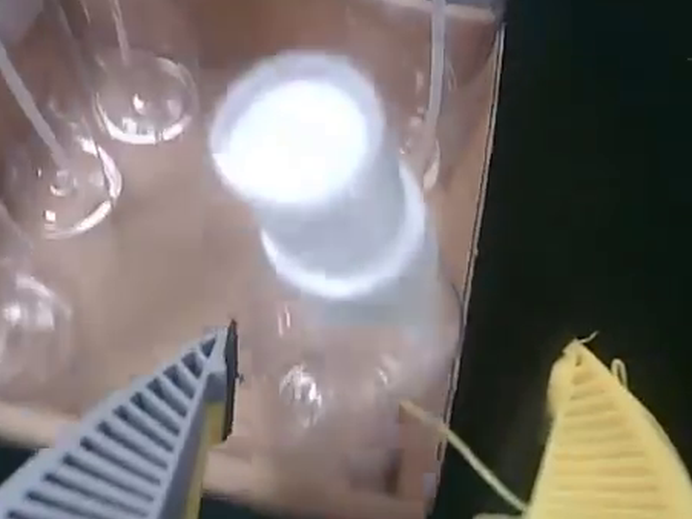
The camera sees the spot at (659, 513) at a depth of 9.2cm.
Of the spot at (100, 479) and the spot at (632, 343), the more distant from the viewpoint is the spot at (632, 343).
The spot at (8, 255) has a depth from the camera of 23.3cm.
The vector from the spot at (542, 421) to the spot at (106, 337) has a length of 13.7cm.
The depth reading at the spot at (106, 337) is 22.5cm.
